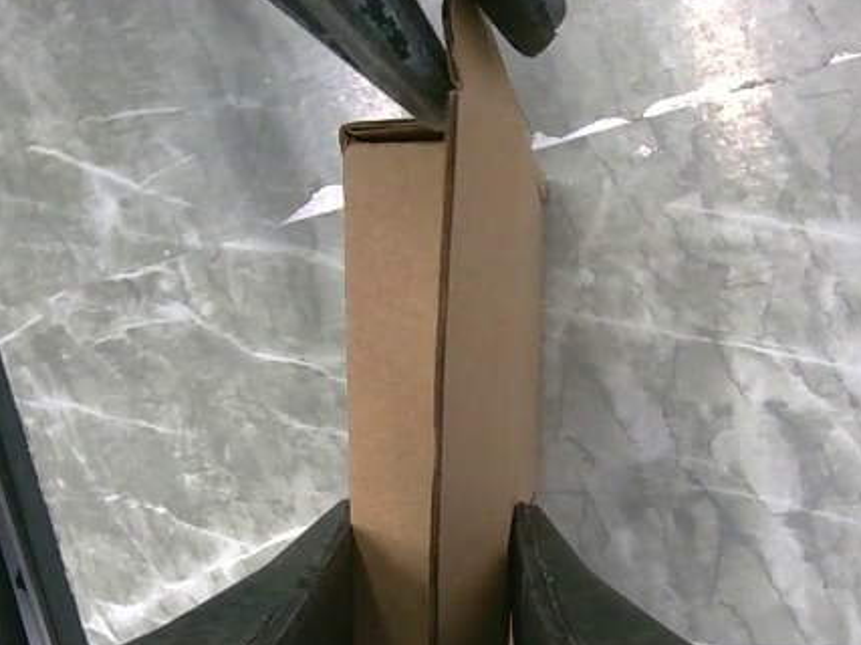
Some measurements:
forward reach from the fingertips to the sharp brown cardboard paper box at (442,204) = 13 mm
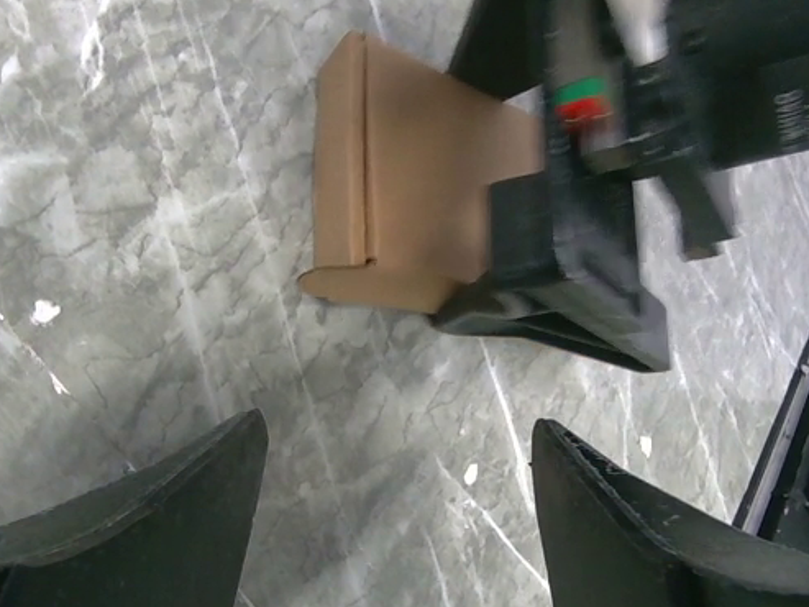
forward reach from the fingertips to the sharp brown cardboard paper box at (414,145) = 104 mm
